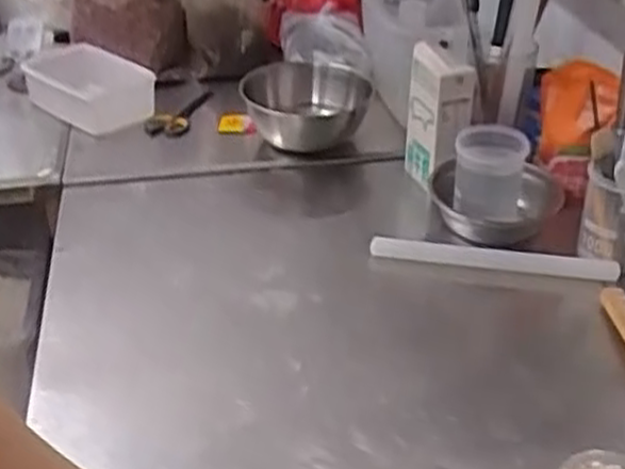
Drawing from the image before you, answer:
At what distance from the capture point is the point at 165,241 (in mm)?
1231

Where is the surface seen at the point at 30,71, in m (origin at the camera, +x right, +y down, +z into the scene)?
(-0.500, -0.288, 1.489)

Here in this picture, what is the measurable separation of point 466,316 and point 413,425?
0.260 meters

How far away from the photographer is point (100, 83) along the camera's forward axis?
154.0cm

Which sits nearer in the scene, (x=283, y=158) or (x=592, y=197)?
(x=592, y=197)

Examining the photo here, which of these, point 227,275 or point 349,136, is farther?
point 349,136

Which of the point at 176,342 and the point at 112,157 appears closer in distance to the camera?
the point at 176,342

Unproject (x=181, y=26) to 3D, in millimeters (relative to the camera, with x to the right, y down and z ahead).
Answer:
(-247, -392, 1577)

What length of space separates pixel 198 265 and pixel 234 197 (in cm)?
23.9

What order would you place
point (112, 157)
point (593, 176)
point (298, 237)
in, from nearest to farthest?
point (593, 176) < point (298, 237) < point (112, 157)

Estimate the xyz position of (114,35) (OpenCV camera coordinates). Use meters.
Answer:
(-0.365, -0.366, 1.545)

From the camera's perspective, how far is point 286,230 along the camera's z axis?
1.310m

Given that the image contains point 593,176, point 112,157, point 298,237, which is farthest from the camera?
point 112,157

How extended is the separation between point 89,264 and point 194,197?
0.246 meters

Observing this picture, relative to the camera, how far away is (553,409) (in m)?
0.976

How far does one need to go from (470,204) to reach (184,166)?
51.0 centimetres

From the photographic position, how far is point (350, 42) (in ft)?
5.231

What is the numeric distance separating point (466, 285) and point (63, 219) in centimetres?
60.4

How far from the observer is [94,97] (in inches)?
60.38

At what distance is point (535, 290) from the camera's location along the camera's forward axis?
1.106m

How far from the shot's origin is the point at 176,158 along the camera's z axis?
58.02 inches

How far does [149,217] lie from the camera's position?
4.223ft

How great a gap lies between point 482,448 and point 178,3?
1.049 meters
